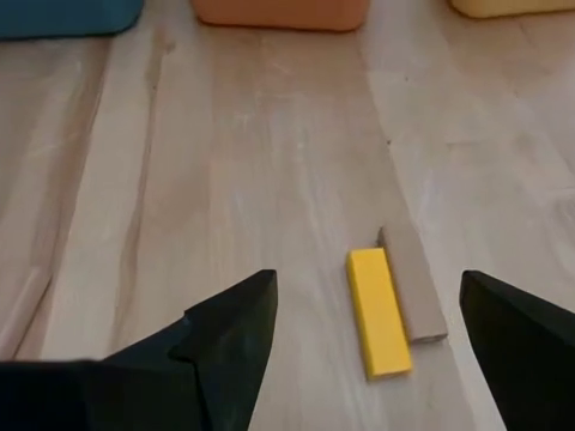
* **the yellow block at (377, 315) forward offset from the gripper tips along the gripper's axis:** 0.093 meters
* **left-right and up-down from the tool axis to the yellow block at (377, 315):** right: 0.013 meters, down: 0.075 meters
